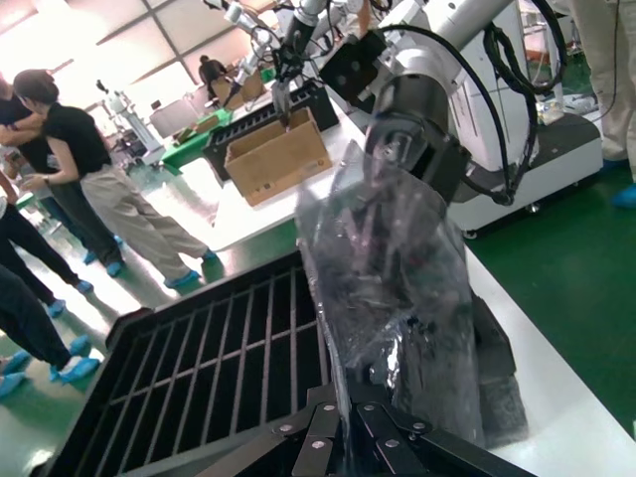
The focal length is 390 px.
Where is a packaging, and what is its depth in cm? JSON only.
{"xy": [270, 159], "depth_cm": 121.7}
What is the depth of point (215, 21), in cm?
666.7
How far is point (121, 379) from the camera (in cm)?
61.6
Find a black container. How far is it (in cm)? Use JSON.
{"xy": [310, 96], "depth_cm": 154.5}
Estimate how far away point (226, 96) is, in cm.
318.7
